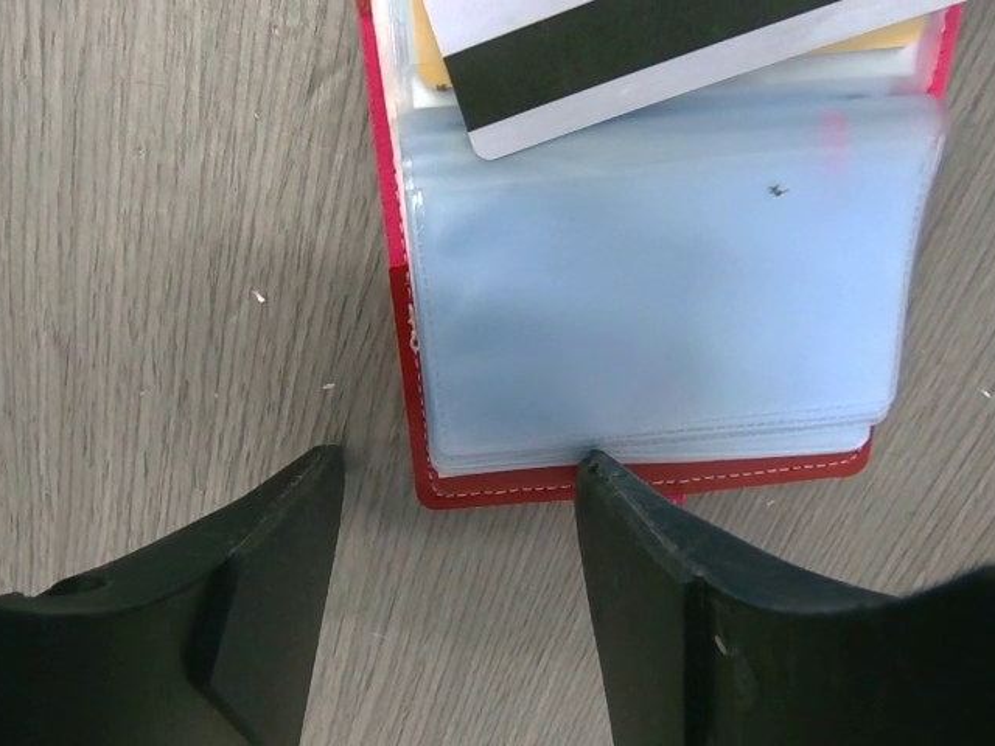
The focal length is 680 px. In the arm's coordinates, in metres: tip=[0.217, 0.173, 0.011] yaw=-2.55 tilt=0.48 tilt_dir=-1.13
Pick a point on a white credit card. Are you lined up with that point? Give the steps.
White credit card: at (560, 62)
Spot straight below the gripper: (454, 462)
Offset right in the picture ≈ 0.017 m
Offset up in the picture ≈ 0.080 m
Picture right, in the arm's axes = (cos(yaw), sin(yaw)) = (cos(-2.55), sin(-2.55)) = (-0.830, -0.558)
Picture up, in the arm's axes = (-sin(yaw), cos(yaw)) = (0.558, -0.830)
Move = offset right · picture right + offset up · picture up = 0.017 · (-0.830, -0.558) + 0.080 · (0.558, -0.830) = (0.031, -0.076) m
Goal = tip + move = (0.217, 0.173) + (0.031, -0.076) = (0.248, 0.097) m
Length of the move = √(0.031² + (-0.076)²) = 0.082 m
Lined up (within 0.02 m)? 0.082 ≥ 0.02, so no
